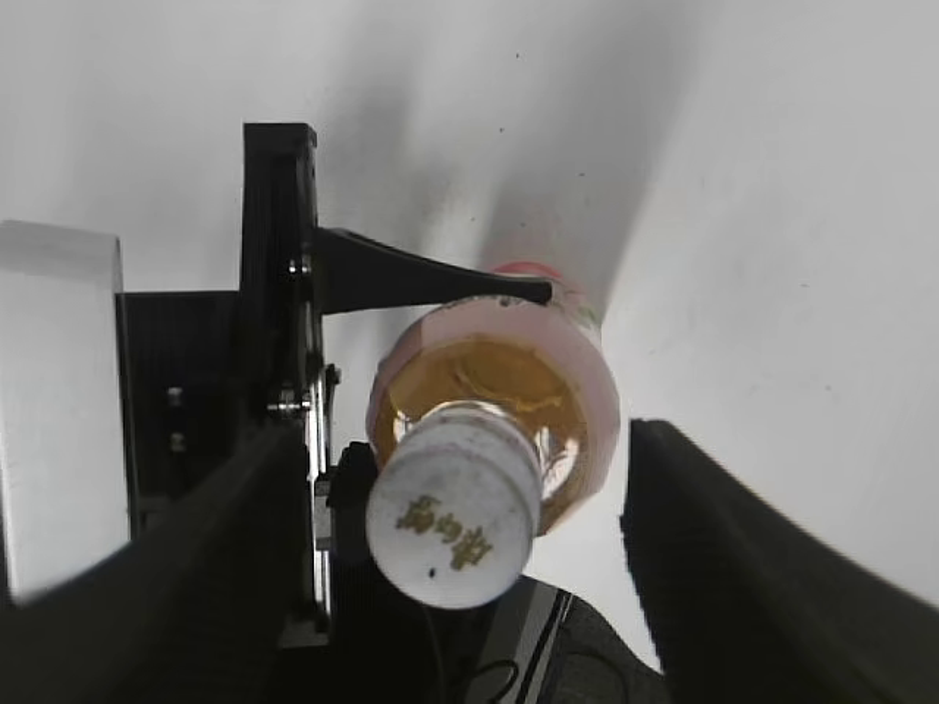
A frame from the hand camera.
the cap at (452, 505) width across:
2.8 centimetres.
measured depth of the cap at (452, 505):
11.7 centimetres.
